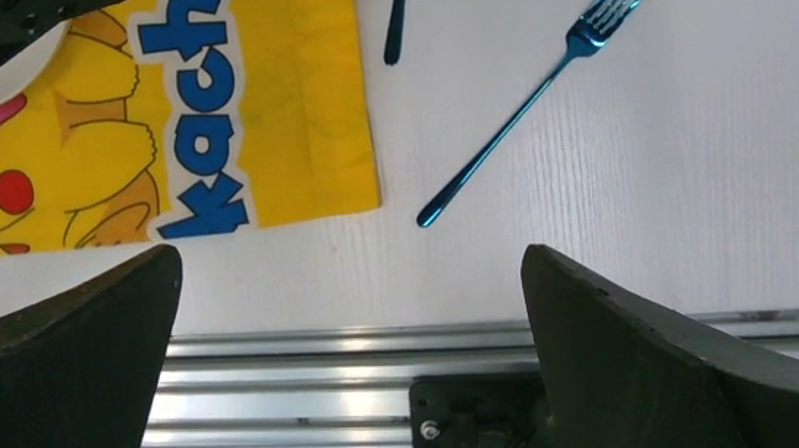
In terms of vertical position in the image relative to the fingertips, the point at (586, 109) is further up.
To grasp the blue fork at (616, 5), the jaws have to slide right.
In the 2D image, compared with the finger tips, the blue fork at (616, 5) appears higher.
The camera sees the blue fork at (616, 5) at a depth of 14.9 inches.
